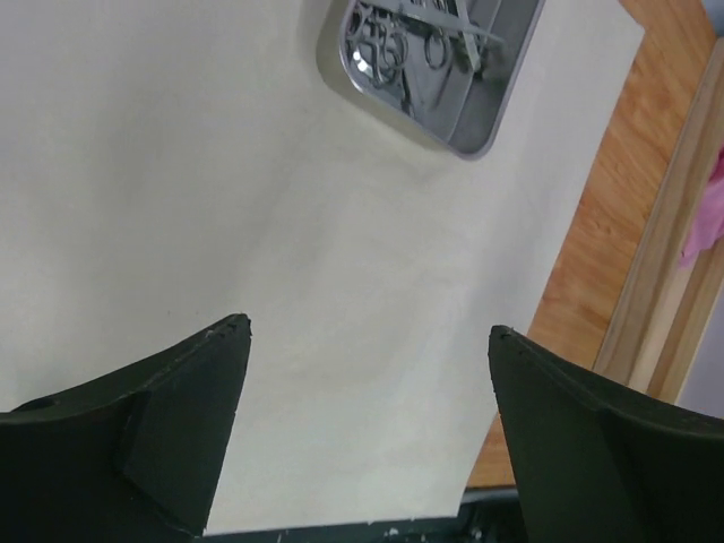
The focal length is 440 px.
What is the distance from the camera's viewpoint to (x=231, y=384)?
132 mm

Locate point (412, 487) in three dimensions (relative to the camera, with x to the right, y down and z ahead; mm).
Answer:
(47, 228, 473)

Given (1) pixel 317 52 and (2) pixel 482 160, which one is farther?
(2) pixel 482 160

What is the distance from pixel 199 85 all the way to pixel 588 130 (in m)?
0.43

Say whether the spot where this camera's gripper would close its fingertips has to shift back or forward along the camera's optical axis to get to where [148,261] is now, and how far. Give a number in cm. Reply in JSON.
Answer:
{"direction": "forward", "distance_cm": 12.4}

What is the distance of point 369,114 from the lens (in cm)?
33.8

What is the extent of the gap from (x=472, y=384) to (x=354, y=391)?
0.16 metres

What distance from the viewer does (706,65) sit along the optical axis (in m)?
0.64

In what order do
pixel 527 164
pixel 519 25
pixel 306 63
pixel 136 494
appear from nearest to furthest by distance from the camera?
pixel 136 494, pixel 306 63, pixel 519 25, pixel 527 164

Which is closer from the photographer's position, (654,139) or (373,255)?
(373,255)

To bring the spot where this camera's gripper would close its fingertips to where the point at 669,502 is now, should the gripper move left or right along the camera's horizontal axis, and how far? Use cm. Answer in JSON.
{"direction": "right", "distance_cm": 4.2}

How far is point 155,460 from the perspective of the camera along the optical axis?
8.7 cm

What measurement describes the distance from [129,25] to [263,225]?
13.7 cm

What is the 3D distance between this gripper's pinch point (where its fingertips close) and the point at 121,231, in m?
0.19

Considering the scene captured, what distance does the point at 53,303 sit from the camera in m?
0.25

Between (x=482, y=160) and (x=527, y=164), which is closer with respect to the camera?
(x=482, y=160)

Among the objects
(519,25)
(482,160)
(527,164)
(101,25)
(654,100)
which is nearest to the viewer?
(101,25)

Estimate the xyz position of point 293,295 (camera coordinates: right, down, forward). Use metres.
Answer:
(-0.058, 0.015, 0.338)

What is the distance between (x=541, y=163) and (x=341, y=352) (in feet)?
0.96

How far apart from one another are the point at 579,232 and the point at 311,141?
385 mm

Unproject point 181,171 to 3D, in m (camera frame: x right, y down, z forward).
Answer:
(-0.116, -0.065, 0.272)

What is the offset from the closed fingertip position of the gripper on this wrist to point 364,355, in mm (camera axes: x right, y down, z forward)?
(-3, 53, 243)

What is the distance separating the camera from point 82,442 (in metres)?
0.06

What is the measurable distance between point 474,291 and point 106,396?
16.11 inches

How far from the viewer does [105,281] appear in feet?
0.86

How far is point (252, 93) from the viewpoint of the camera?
0.28 metres

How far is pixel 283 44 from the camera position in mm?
289
